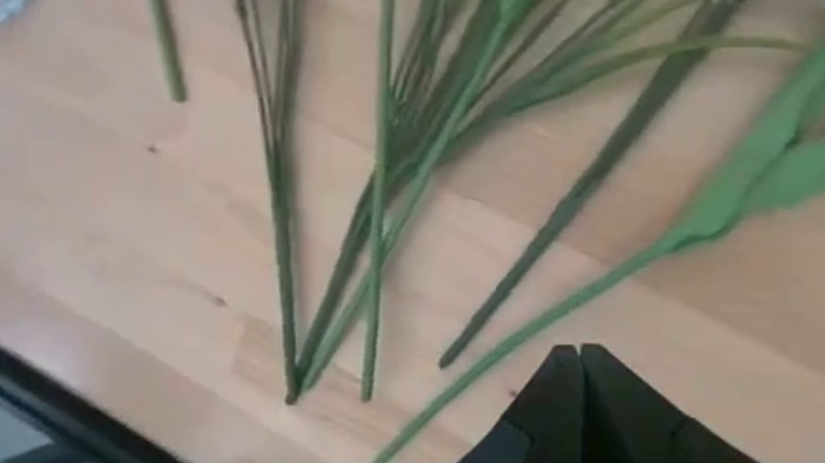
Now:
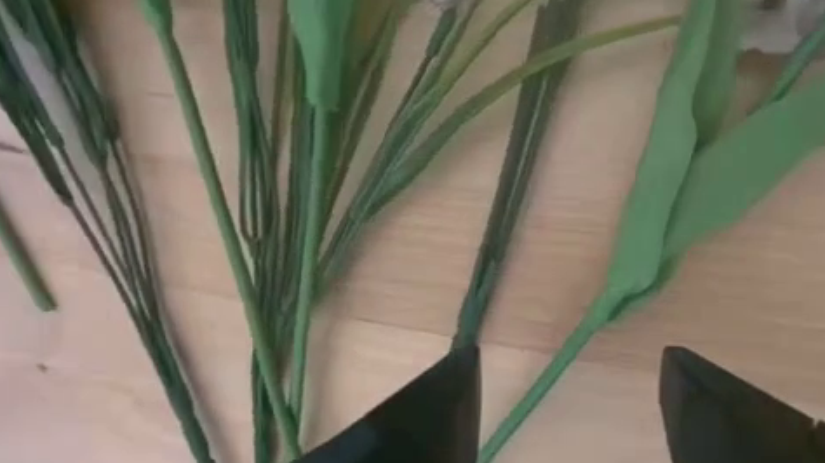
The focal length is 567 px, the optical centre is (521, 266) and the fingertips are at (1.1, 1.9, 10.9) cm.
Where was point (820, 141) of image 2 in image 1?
out of view
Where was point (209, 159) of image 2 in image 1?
[387, 21]
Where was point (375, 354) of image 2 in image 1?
[464, 224]
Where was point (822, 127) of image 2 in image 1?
out of view
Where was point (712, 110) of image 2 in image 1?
[806, 122]
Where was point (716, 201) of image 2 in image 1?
[780, 187]
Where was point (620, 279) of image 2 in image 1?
[689, 223]
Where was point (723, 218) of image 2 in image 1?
[779, 201]
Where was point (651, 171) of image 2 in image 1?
[744, 151]
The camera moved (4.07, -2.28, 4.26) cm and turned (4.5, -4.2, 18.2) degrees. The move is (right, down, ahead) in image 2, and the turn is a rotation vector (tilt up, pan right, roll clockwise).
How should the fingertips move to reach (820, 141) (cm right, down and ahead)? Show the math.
In image 1: out of view, so can't triangulate
Depth by eye ≈ 13.1 cm
Right of the camera = (x - centre x) * depth / focal length = (820 - 521) * 13.1 / 567 = 6.9 cm
Down from the camera = (y - centre y) * depth / focal length = (141 - 266) * 13.1 / 567 = -2.9 cm
From the fingertips = (right, down, depth) - fingertips = (6.9, -2.9, 13.1) - (1.1, 1.9, 10.9) = (5.8, -4.8, 2.2) cm
Would closing now pinch that exact spot? no
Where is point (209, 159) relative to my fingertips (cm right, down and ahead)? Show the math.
In image 1: (387, 21)
Lens distortion: small
Without the rotation = (387, 21) rotated by (-4.5, 4.2, -18.2) degrees = (373, 120)
Disparity in x = 373 - 209 = 164 px
Pixels from centre = 373 - 521 = -148 px
Depth = (focal length * move right - pixels from centre * move ahead) / disparity = (567 * 4.07 - (-148) * 4.26) / 164 = (2307.69 - (-630.48)) / 164 = 2938.17 / 164 = 17.9 cm
Right of the camera = (x - centre x) * depth / focal length = (209 - 521) * 17.9 / 567 = -9.8 cm
Down from the camera = (y - centre y) * depth / focal length = (159 - 266) * 17.9 / 567 = -3.4 cm
From the fingertips = (right, down, depth) - fingertips = (-9.8, -3.4, 17.9) - (1.1, 1.9, 10.9) = (-10.9, -5.3, 7.0) cm
Would closing now pinch that exact spot? no
